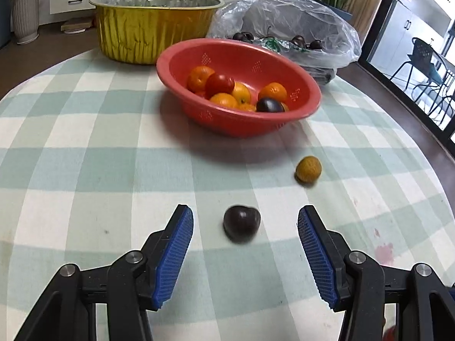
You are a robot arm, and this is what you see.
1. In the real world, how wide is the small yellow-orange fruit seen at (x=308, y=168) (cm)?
2.7
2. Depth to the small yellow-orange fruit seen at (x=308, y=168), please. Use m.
0.228
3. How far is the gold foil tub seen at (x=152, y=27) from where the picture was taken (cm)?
28.7
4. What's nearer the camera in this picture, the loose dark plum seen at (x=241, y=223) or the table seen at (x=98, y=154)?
loose dark plum
